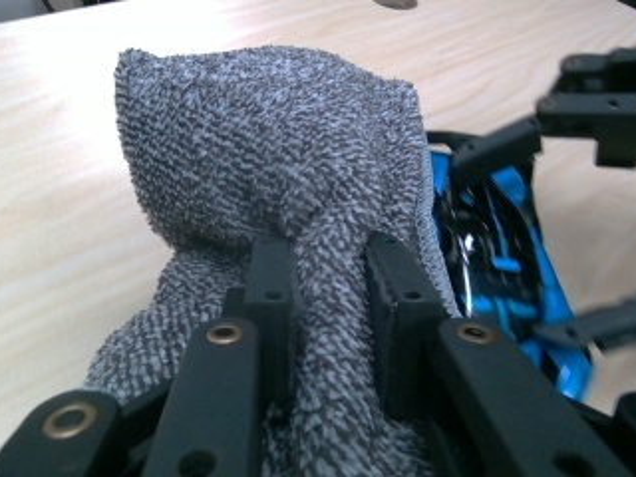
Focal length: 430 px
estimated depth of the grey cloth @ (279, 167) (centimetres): 9
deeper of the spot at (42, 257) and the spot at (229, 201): spot at (42, 257)
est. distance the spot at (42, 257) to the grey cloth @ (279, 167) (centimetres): 15
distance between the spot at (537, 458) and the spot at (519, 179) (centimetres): 21
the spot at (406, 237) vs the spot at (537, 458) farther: spot at (406, 237)
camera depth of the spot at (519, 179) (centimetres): 23
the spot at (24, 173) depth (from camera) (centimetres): 21
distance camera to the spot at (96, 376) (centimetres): 8
